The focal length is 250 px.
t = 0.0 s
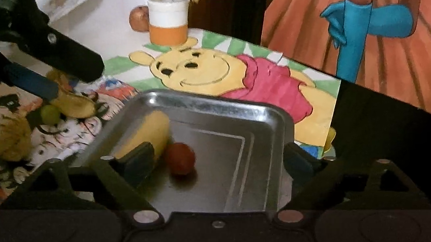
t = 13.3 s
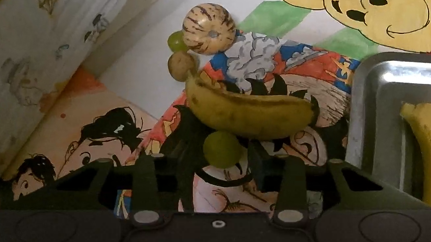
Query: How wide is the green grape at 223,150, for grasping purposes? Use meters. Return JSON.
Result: {"estimate_m": 0.026}
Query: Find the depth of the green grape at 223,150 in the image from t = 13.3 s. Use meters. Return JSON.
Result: {"estimate_m": 0.156}
